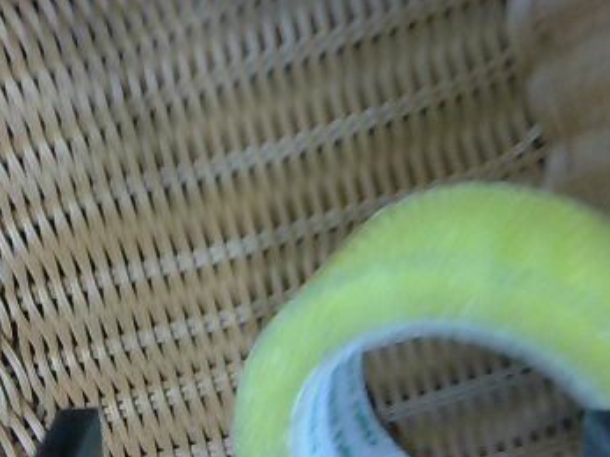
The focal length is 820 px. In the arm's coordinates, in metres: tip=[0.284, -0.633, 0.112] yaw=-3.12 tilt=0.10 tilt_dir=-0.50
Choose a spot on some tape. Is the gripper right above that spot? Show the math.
Tape: at (517, 271)
Spot straight below the gripper: (340, 365)
Gap right in the image ≈ 0.040 m
Gap up in the image ≈ 0.025 m
Image right, in the arm's axes = (cos(yaw), sin(yaw)) = (cos(-3.12), sin(-3.12)) = (-1.000, -0.022)
Image up, in the arm's axes = (-sin(yaw), cos(yaw)) = (0.022, -1.000)
Move = gap right · image right + gap up · image up = 0.040 · (-1.000, -0.022) + 0.025 · (0.022, -1.000) = (-0.039, -0.026) m
Target = tip + move = (0.284, -0.633) + (-0.039, -0.026) = (0.245, -0.659) m
Distance to move = √((-0.039)² + (-0.026)²) = 0.047 m
Lined up (within 0.02 m)? 0.047 ≥ 0.02, so no
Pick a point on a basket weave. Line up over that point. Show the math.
Basket weave: at (90, 20)
Spot straight below the gripper: (340, 365)
Gap right in the image ≈ -0.076 m
Gap up in the image ≈ 0.089 m
Image right, in the arm's axes = (cos(yaw), sin(yaw)) = (cos(-3.12), sin(-3.12)) = (-1.000, -0.022)
Image up, in the arm's axes = (-sin(yaw), cos(yaw)) = (0.022, -1.000)
Move = gap right · image right + gap up · image up = -0.076 · (-1.000, -0.022) + 0.089 · (0.022, -1.000) = (0.078, -0.087) m
Target = tip + move = (0.284, -0.633) + (0.078, -0.087) = (0.362, -0.720) m
Distance to move = √(0.078² + (-0.087)²) = 0.117 m
Already lined up (within 0.02 m)? 0.117 ≥ 0.02, so no
